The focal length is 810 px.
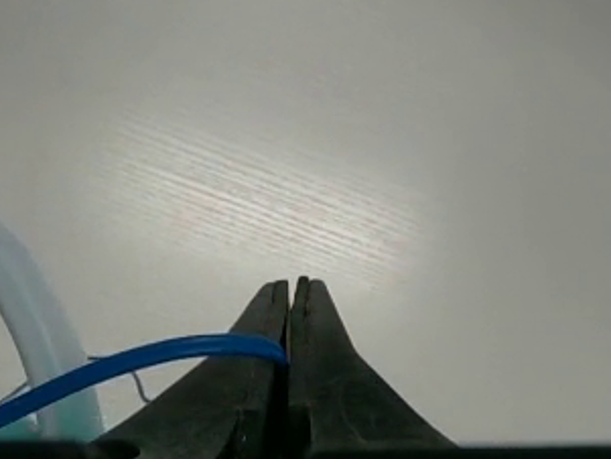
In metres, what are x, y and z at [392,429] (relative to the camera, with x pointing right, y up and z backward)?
(0.009, -0.020, -0.081)

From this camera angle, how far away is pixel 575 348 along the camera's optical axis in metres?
0.496

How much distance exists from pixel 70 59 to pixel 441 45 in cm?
22.4

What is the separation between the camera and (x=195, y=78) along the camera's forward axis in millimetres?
445

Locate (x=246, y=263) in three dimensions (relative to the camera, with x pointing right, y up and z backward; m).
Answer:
(-0.032, -0.018, -0.439)

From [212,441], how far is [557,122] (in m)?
0.480

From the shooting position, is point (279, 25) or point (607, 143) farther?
point (607, 143)

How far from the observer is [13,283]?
0.561 ft

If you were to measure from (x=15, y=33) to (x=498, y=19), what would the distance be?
295mm

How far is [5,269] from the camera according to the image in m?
0.171

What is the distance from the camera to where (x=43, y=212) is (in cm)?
41.0

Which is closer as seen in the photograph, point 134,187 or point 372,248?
point 134,187

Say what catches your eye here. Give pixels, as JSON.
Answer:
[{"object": "thin blue cable", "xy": [134, 358]}]

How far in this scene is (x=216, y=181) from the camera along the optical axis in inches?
17.35

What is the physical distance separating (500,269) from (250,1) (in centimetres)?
21.9

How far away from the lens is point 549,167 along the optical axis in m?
0.510

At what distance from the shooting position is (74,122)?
16.58 inches

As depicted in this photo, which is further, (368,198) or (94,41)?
(368,198)
